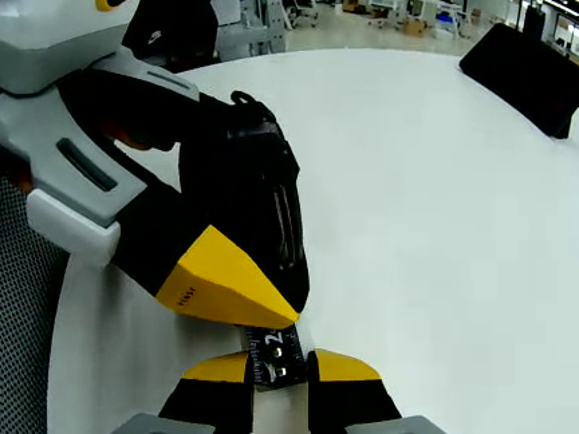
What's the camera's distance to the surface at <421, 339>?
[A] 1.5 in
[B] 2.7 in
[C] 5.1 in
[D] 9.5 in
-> [C]
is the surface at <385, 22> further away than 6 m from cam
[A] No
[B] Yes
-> [A]
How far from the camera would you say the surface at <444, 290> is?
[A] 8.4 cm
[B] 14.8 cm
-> [B]
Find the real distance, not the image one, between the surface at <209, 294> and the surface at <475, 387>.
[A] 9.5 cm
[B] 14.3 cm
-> [B]
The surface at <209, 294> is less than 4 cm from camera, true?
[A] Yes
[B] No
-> [B]
